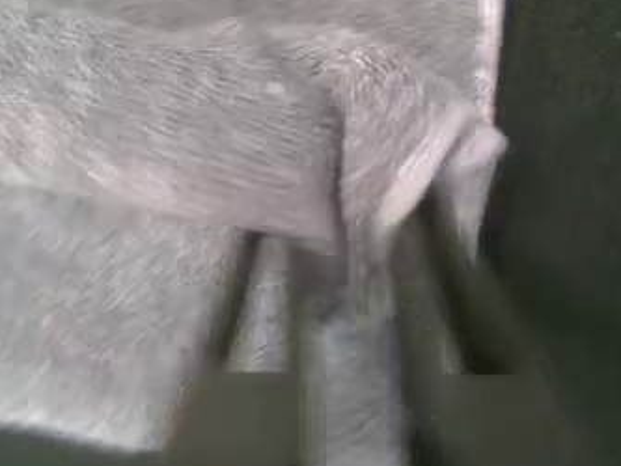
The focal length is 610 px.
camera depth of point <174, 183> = 15 centimeters
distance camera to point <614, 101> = 16 centimeters
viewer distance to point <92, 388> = 16 centimeters
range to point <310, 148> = 15 centimeters
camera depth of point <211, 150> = 15 centimeters
